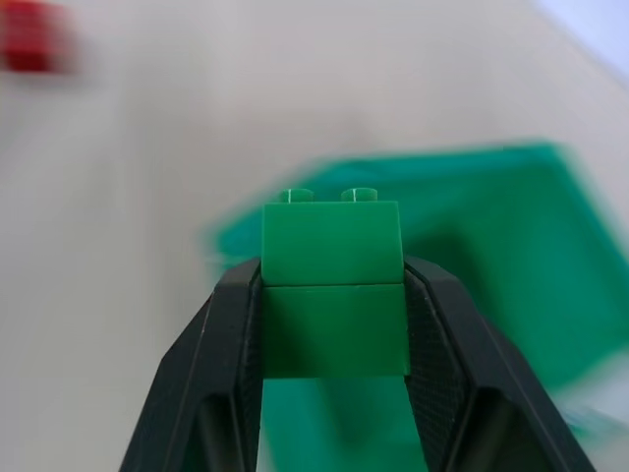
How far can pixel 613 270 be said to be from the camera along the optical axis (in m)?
0.181

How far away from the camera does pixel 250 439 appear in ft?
0.214

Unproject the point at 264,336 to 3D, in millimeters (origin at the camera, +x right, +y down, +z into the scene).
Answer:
(-9, 21, 81)

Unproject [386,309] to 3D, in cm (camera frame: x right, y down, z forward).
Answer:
(1.7, 1.6, 8.3)

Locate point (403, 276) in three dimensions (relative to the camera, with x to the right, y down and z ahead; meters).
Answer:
(0.021, 0.009, 0.084)

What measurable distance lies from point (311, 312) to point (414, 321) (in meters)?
0.021

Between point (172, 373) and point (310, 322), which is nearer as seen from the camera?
point (172, 373)

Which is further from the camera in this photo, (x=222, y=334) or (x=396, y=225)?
(x=396, y=225)

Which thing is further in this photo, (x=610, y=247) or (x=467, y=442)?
(x=610, y=247)

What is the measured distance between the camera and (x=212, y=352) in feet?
0.203

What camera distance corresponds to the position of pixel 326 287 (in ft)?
0.273

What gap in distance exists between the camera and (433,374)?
67 mm

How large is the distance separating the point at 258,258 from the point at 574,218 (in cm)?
17.8

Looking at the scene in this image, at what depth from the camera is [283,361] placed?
0.265 feet

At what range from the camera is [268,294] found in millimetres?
83

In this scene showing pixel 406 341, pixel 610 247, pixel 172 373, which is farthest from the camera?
pixel 610 247

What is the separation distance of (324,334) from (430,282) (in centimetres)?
2.4

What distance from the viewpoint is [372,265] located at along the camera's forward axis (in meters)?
0.085

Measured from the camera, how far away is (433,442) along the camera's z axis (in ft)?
0.224

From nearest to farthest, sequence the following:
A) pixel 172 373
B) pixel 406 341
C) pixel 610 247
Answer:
pixel 172 373 < pixel 406 341 < pixel 610 247

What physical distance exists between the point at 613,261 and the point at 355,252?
166 mm

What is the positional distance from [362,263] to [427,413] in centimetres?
3.2

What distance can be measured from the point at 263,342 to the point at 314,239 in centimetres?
2.4
